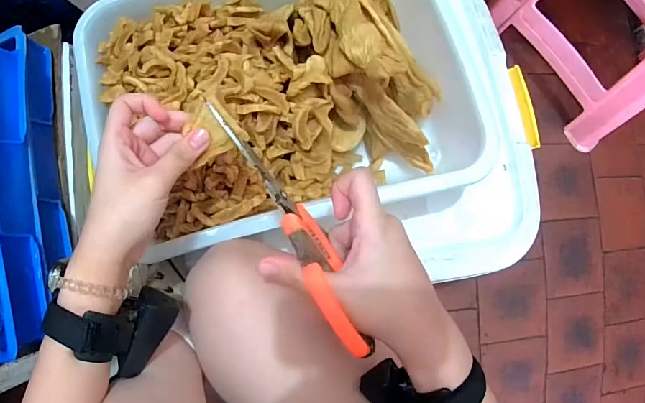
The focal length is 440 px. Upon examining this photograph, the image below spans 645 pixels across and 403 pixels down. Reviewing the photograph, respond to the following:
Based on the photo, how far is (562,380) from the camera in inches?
30.99

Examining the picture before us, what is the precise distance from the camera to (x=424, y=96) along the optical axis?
0.457m

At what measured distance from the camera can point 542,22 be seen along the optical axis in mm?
691

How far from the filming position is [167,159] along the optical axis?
29.0 cm

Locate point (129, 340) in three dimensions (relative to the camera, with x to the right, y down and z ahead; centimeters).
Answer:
(-14.1, 9.9, 28.9)

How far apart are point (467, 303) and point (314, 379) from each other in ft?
1.839

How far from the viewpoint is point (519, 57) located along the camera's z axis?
841 millimetres

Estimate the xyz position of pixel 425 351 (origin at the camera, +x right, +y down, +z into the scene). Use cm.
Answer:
(7.1, 9.6, 27.6)

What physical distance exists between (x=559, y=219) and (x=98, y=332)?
85.6 centimetres

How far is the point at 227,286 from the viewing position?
0.349 metres

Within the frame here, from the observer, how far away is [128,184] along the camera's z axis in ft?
0.887

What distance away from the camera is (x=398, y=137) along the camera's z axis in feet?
1.500

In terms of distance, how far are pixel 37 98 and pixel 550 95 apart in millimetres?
942

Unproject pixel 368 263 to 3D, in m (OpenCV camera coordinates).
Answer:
(0.030, 0.039, 0.283)

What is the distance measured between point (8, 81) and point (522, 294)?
937mm

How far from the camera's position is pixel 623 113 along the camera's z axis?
65.4cm
